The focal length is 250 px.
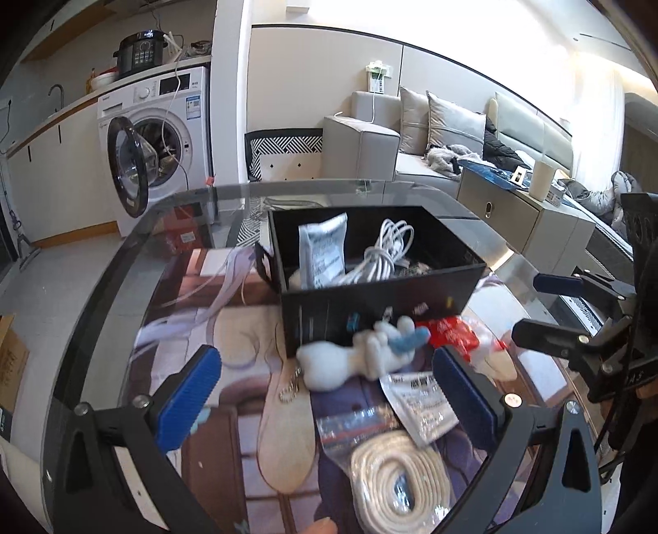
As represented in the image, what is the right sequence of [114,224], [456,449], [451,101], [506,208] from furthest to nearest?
[451,101] > [114,224] > [506,208] > [456,449]

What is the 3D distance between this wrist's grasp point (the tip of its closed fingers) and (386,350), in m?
0.07

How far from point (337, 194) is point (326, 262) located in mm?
359

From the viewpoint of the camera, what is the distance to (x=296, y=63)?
3.910ft

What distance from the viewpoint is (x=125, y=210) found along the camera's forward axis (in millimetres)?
905

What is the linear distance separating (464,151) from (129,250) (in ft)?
5.21

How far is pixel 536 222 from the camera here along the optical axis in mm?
577

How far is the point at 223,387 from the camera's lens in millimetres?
168

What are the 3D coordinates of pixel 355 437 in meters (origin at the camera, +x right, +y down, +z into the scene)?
(0.019, 0.113, 0.146)

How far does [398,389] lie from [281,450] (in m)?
0.09

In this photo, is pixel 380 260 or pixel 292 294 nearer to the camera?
pixel 292 294

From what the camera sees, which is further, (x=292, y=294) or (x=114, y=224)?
(x=114, y=224)

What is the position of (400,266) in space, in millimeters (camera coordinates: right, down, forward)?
(75, -7, 254)

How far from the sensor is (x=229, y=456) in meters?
0.13

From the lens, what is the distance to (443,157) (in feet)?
3.61

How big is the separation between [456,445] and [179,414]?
7.09 inches

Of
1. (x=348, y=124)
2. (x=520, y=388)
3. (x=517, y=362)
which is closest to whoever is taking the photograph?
(x=520, y=388)

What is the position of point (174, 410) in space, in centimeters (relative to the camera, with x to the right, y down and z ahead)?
(-5.0, 4.5, 6.3)

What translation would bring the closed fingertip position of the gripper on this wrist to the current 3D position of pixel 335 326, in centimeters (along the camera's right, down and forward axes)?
(0.6, 0.4, 5.1)

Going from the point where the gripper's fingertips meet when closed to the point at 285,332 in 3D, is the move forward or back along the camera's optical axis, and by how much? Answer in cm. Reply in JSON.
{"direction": "forward", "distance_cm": 4.2}

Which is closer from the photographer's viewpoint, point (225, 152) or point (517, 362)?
point (517, 362)

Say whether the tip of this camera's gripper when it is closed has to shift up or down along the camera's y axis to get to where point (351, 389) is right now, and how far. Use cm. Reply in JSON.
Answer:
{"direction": "down", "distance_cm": 5.4}

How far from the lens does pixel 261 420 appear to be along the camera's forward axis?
0.496 feet

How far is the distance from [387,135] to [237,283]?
3.074 feet

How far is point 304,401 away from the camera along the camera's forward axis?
16.7cm

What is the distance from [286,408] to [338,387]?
42mm

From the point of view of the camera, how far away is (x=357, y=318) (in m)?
0.18
